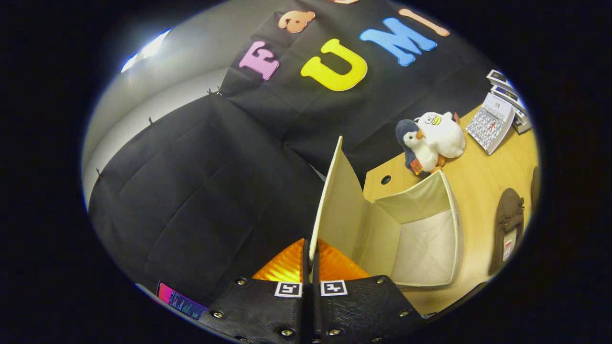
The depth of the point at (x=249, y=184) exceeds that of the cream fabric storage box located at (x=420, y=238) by 49.0 cm.
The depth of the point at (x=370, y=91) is 62.3 cm.
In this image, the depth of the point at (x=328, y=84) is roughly 68.1 cm.
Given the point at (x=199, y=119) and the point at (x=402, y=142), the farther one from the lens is the point at (x=199, y=119).
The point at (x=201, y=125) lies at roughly 77.3 cm from the camera.
